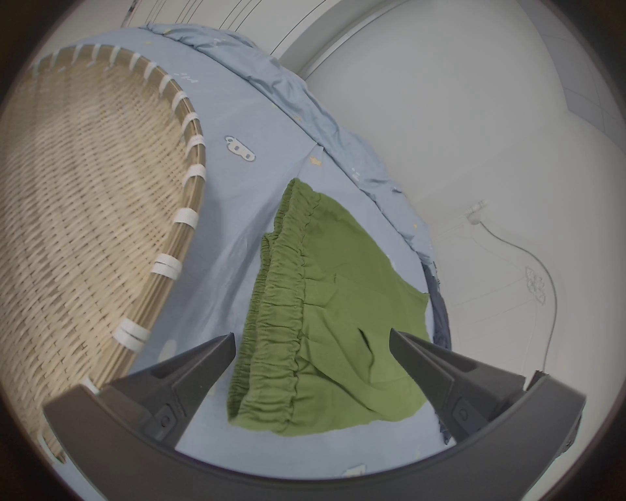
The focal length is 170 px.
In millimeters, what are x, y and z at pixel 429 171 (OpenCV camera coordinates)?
(1087, -741, 1300)

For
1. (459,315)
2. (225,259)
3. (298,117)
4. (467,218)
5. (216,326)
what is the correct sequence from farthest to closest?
(467,218) → (459,315) → (298,117) → (225,259) → (216,326)

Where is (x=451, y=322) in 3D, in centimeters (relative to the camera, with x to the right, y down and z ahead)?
(79.0, 40.9, 74.9)

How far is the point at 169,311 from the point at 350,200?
387mm

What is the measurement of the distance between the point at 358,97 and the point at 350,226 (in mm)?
1425

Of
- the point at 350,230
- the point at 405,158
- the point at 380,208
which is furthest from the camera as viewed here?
the point at 405,158

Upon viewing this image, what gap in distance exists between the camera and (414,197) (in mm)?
1535

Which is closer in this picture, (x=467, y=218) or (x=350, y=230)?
(x=350, y=230)

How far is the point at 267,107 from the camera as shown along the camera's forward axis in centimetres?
31.9

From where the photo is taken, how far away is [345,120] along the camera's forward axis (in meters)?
1.156

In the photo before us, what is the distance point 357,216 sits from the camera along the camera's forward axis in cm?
37.0

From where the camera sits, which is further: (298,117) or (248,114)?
(298,117)

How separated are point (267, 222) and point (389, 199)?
0.517 meters

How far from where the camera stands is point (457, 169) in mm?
1201

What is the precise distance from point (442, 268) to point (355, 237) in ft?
3.626

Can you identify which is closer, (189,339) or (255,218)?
(189,339)

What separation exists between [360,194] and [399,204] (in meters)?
0.245

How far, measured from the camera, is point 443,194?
4.300 ft

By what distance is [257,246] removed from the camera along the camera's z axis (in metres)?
0.159

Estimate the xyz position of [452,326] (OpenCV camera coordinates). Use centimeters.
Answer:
(78.6, 42.4, 73.7)

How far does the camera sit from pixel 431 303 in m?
0.577

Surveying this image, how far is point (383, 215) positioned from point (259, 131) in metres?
0.467

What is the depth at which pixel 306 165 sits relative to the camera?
0.308m
